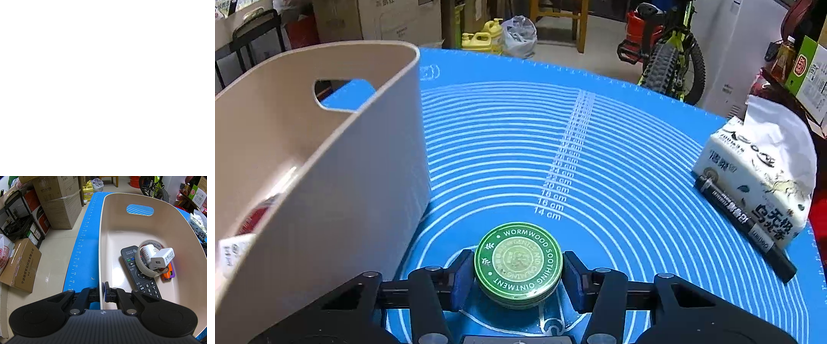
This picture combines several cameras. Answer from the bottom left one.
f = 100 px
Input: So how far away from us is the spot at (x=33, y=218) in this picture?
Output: The camera is 64 cm from the spot at (x=33, y=218).
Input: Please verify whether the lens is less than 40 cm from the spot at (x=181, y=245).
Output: Yes
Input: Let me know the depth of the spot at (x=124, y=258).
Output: The camera is 21 cm from the spot at (x=124, y=258).
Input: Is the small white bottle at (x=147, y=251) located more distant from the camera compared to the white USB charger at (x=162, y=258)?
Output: Yes
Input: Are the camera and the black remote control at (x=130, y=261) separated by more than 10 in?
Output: No
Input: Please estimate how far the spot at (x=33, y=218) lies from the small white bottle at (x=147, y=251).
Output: I'd say 92 cm.
